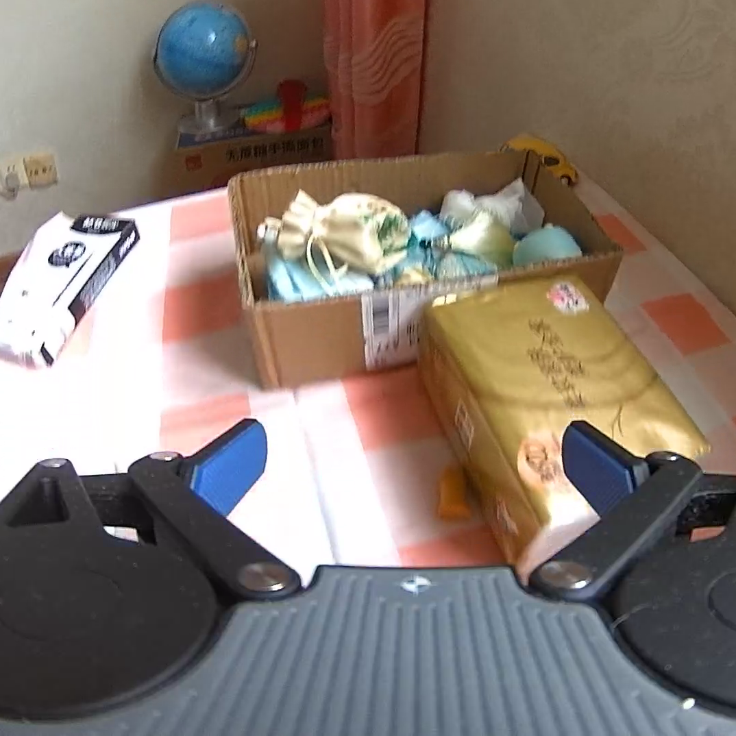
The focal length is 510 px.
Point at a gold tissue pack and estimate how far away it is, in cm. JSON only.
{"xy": [544, 379], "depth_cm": 22.3}
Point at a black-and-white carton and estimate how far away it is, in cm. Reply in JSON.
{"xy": [57, 284], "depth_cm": 31.7}
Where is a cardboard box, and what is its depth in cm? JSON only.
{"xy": [311, 325], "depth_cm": 25.4}
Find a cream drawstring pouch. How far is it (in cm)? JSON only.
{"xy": [345, 232], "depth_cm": 28.8}
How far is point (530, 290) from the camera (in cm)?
26.9
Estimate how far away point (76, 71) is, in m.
0.909
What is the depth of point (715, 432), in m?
0.272
